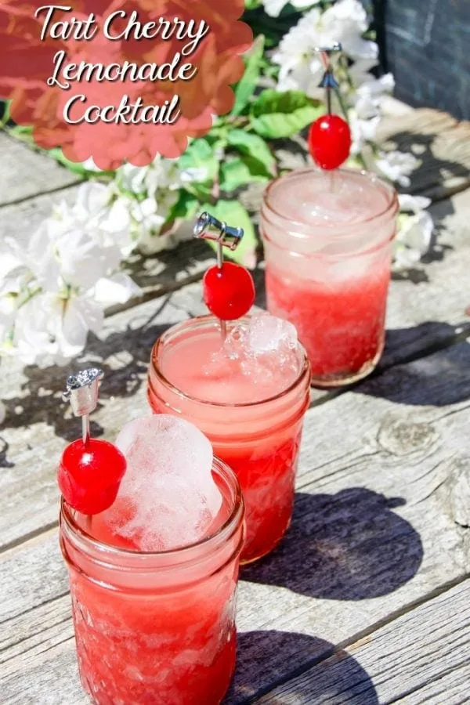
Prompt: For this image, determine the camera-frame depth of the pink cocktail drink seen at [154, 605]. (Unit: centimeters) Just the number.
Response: 56.4

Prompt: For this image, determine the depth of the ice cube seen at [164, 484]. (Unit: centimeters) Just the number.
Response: 58.7

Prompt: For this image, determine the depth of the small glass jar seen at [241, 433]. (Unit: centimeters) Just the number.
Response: 63.9

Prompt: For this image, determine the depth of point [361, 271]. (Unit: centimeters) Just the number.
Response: 77.6

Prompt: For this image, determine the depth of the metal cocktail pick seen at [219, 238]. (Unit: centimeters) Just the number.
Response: 65.1

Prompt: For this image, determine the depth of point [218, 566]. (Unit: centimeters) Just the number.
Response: 57.1

